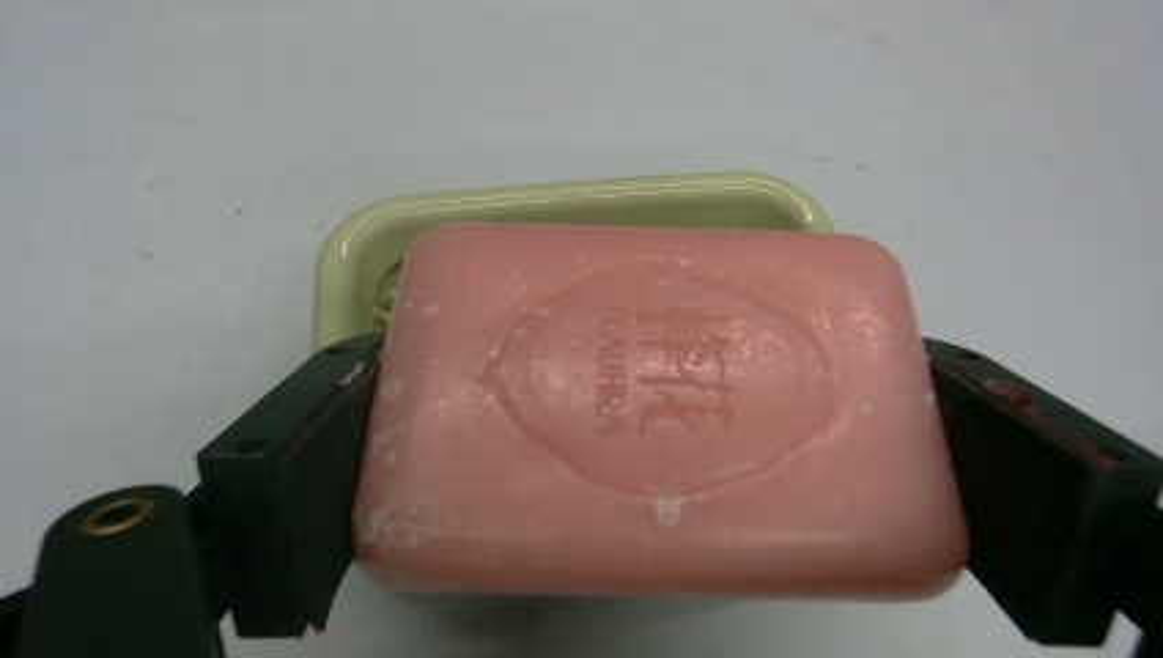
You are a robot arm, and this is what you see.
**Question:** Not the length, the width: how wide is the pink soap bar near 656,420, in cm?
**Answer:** 4.8cm

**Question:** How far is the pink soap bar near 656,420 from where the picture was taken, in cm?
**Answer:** Close to 7.4cm.

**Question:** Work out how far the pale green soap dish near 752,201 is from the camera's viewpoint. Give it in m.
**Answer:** Somewhere near 0.149m.

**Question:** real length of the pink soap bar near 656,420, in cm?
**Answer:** It's 7.3cm long.

